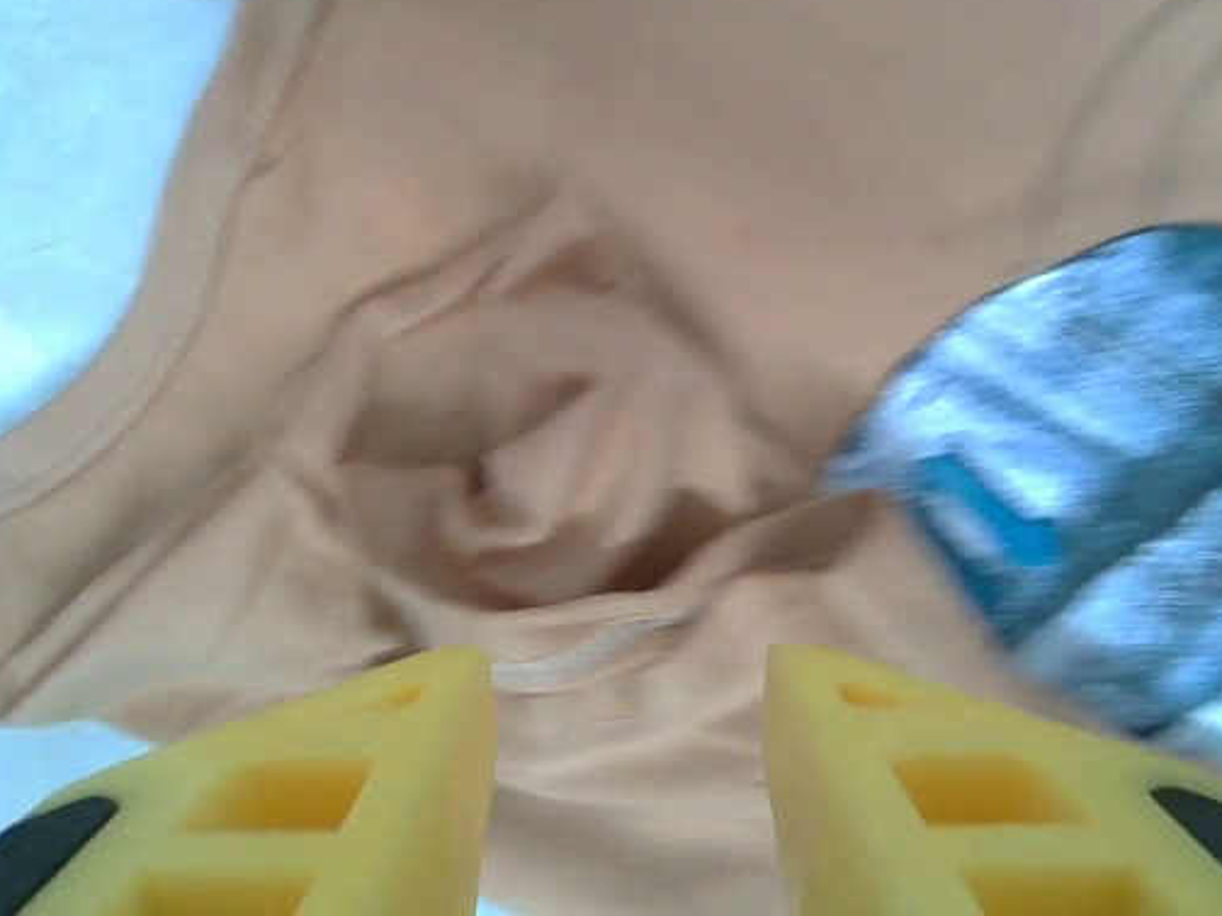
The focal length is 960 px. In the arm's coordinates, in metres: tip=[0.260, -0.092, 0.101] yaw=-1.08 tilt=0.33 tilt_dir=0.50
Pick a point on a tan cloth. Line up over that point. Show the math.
Tan cloth: at (652, 78)
Spot straight below the gripper: (626, 482)
Error right in the picture ≈ 0.006 m
Error up in the picture ≈ 0.071 m
Picture right, in the arm's axes = (cos(yaw), sin(yaw)) = (cos(-1.08), sin(-1.08)) = (0.471, -0.882)
Picture up, in the arm's axes = (-sin(yaw), cos(yaw)) = (0.882, 0.471)
Move = error right * picture right + error up * picture up = 0.006 * (0.471, -0.882) + 0.071 * (0.882, 0.471) = (0.065, 0.028) m
Goal = tip + move = (0.260, -0.092) + (0.065, 0.028) = (0.325, -0.064) m
Length of the move = sqrt(0.065^2 + 0.028^2) = 0.071 m
Already lined up (within 0.02 m)? 0.071 >= 0.02, so no
